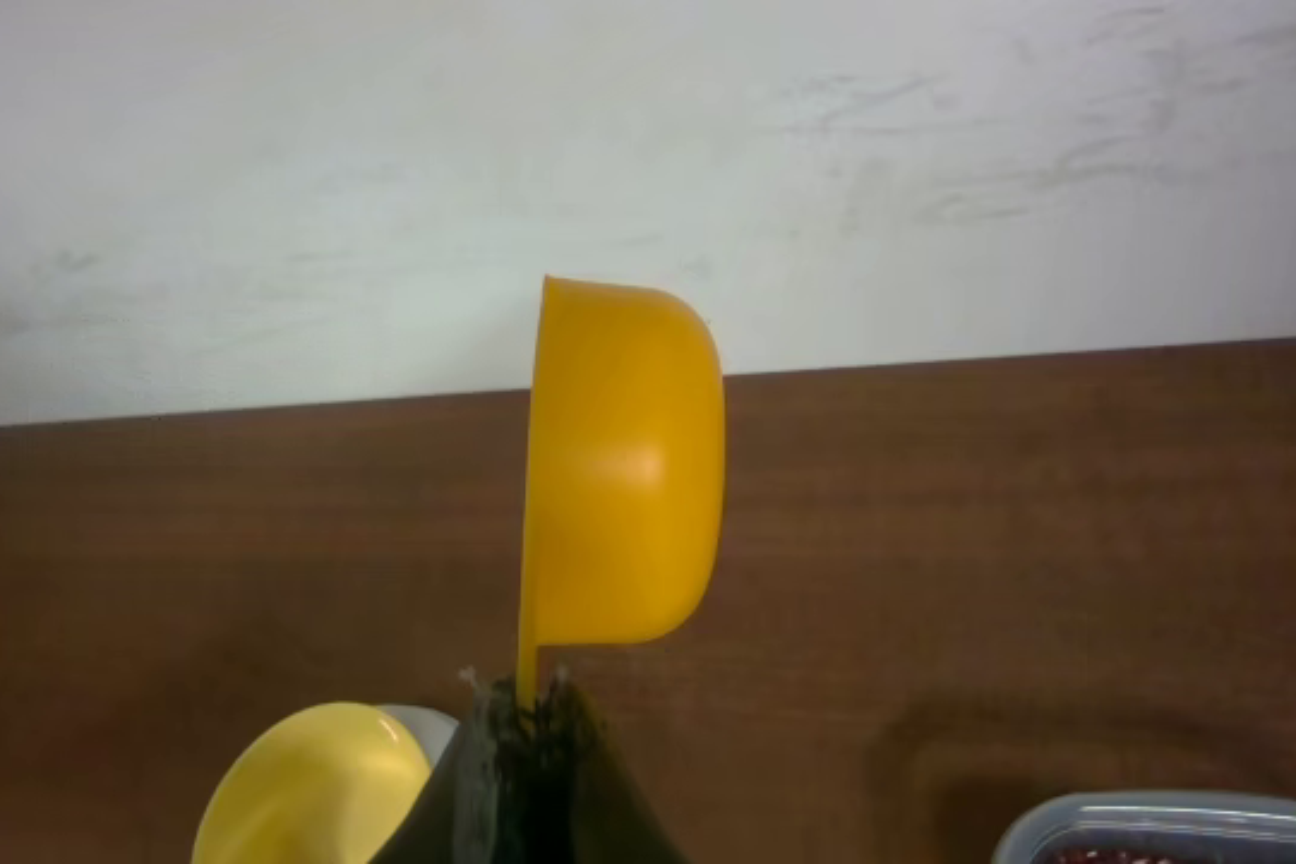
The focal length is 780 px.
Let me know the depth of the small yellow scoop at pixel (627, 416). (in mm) Maybe 102 millimetres.
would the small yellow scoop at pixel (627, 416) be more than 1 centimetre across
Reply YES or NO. YES
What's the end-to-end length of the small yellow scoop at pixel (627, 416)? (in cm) I'd put the small yellow scoop at pixel (627, 416) at 5.0 centimetres.
